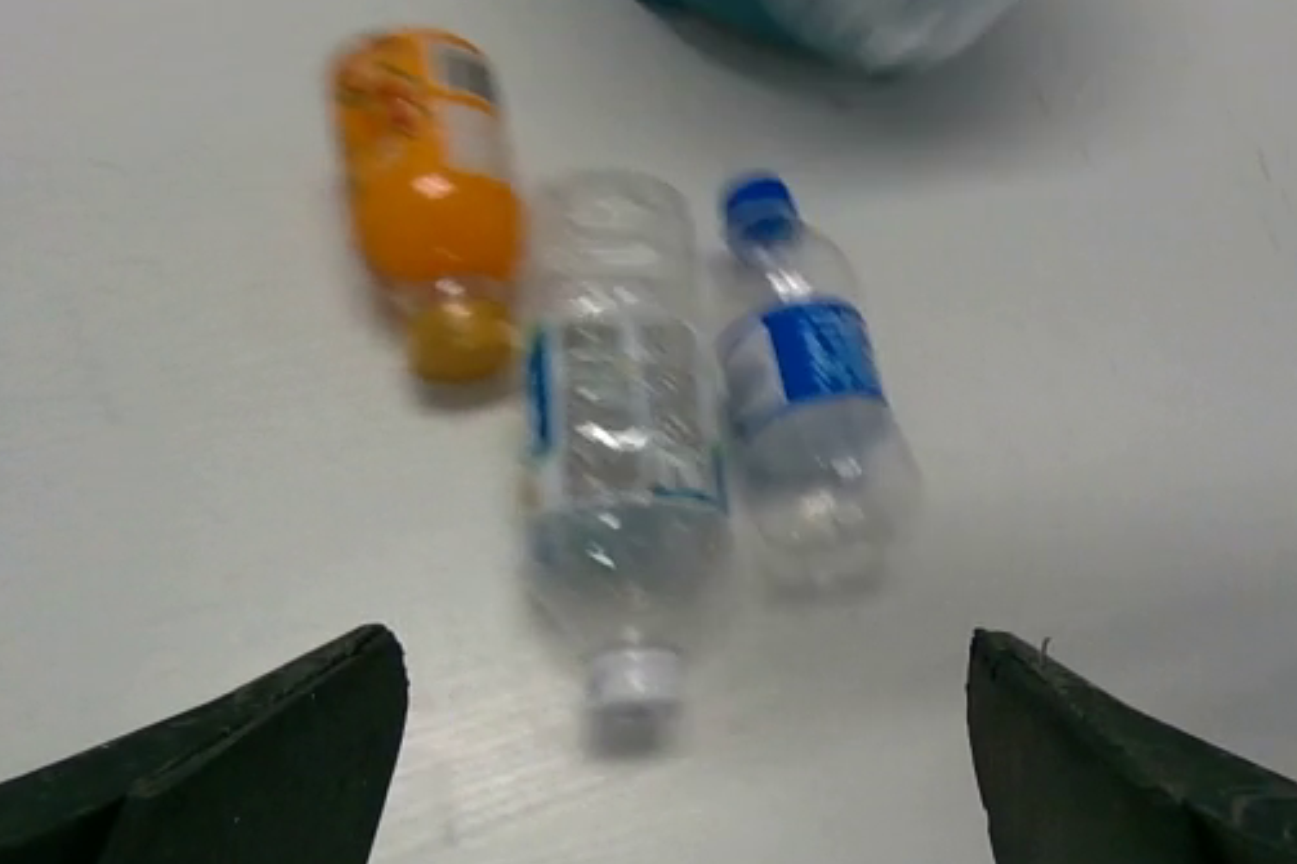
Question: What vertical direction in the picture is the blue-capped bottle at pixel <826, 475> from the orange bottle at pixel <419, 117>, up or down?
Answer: down

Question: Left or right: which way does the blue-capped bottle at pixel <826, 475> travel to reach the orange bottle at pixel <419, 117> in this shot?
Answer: left

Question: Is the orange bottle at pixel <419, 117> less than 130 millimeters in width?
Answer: yes

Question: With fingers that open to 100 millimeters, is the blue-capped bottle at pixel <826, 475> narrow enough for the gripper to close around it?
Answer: yes

